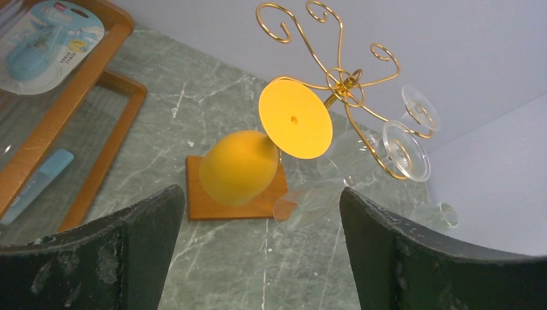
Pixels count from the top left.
What's the z-distance of the point at [156, 259] from the camera?
A. 0.113 m B. 0.060 m
A
How far from the point at [365, 233] is the point at [137, 36]?
A. 0.345 m B. 0.177 m C. 0.672 m
C
Depth estimate for the point at [137, 36], please.
A. 2.370 m B. 1.202 m C. 0.309 m D. 0.610 m
D
distance camera the point at [34, 211]
A. 0.807 m B. 0.372 m C. 1.753 m
B
How far into the scene is the point at [365, 233], counting from the camera?
A. 0.108 m B. 0.057 m
A
What's the distance to the point at [117, 31] from the camera position?
A. 0.396 m B. 0.749 m
A
What's the distance to the point at [425, 68] from the camera position?
A. 0.712 m B. 1.016 m C. 1.450 m D. 0.499 m
A
